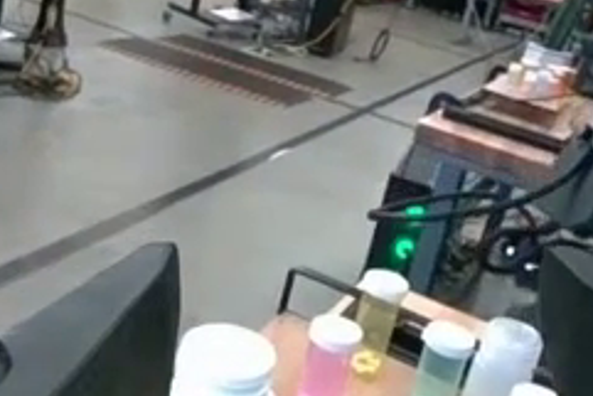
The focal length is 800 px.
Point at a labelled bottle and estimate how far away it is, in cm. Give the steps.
Location: (382, 286)
Endpoints: (354, 373), (388, 272)
Size in pixels = sqrt((388 - 354)^2 + (373 - 272)^2) = 107 px
Actual size ≈ 6.8 cm
Distance = focal length * actual size / size in pixels = 800 * 6.8 / 107 = 50.8 cm
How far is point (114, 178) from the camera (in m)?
3.221
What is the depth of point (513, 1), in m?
5.378
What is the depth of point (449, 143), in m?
1.797
